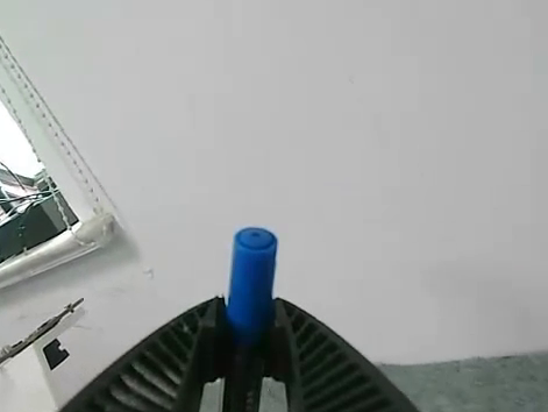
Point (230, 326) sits 123 millimetres from the camera.
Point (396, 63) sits 380 millimetres from the camera.
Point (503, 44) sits 347 millimetres from the camera.
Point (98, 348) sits 771 millimetres from the camera.
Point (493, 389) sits 427 millimetres from the camera.
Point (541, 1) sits 326 millimetres from the camera.
